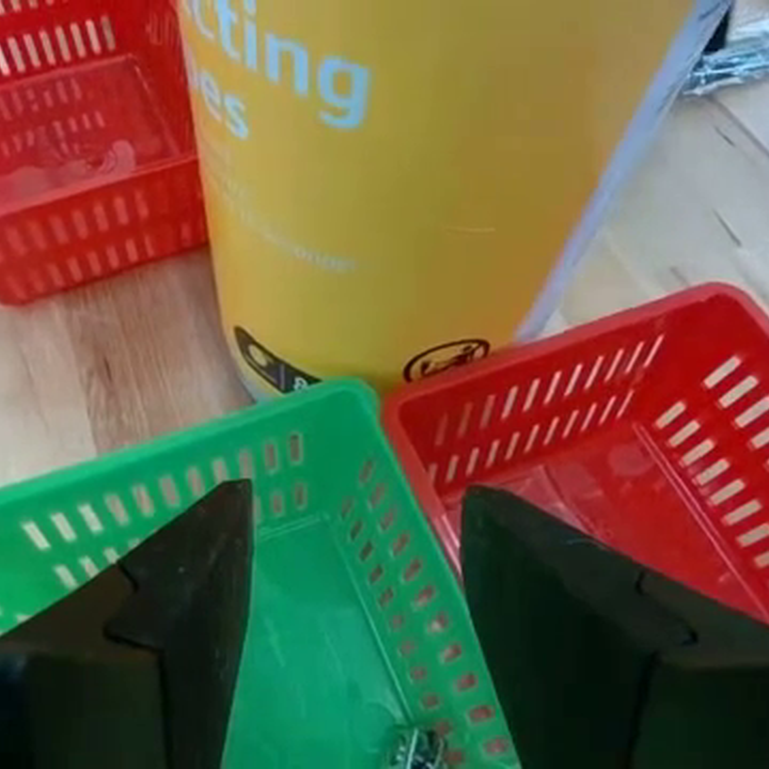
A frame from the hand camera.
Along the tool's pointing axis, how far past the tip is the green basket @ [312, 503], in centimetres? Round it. 9
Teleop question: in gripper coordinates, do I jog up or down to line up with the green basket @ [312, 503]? down
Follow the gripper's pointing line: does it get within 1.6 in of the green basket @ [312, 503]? no
